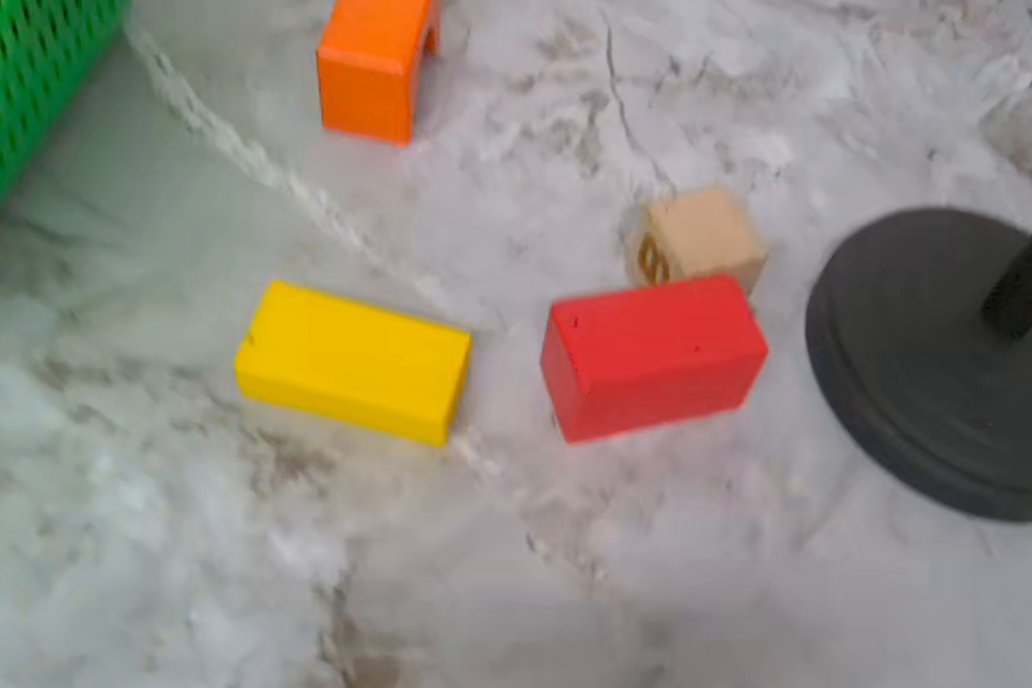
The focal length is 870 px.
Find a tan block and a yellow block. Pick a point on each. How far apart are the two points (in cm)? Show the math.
Tan block: pixel (696, 236), depth ≈ 26.2 cm
Yellow block: pixel (343, 360), depth ≈ 23.9 cm
Gap across the image ≈ 10.7 cm
Depth gap = 26.2 - 23.9 = 2.3 cm
Total distance = √(gap across the image² + depth gap²) = √(10.7² + 2.3²) = 10.9 cm
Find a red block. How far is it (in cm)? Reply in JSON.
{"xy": [653, 354], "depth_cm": 23.9}
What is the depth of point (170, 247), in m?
0.27
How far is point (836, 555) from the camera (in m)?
0.25
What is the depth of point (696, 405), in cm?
25.9
